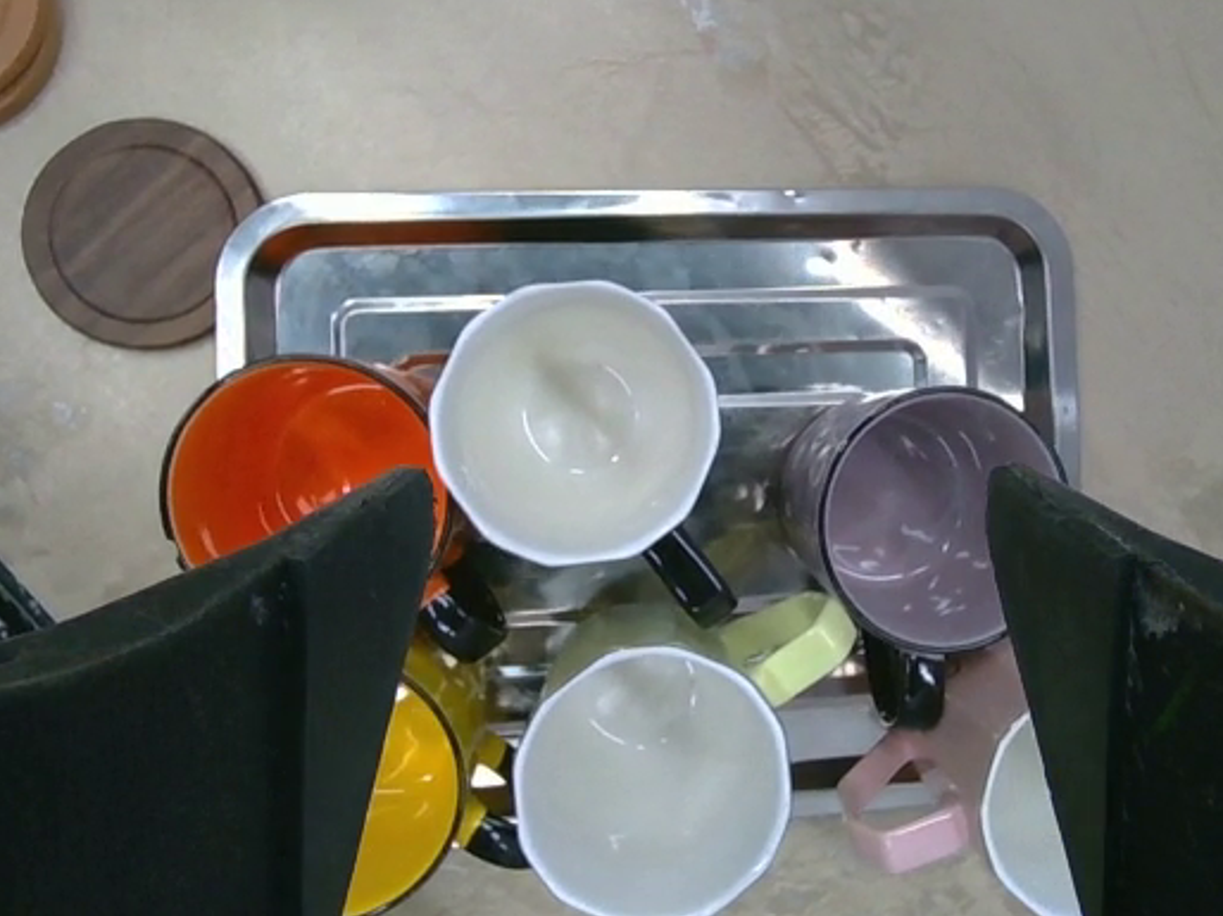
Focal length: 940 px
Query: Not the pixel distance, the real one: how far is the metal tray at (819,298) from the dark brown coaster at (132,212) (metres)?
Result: roughly 0.276 m
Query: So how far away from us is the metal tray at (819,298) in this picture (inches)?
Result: roughly 15.7 in
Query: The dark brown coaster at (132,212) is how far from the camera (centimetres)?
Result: roughly 36.1 cm
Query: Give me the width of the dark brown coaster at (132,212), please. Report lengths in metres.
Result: roughly 0.074 m
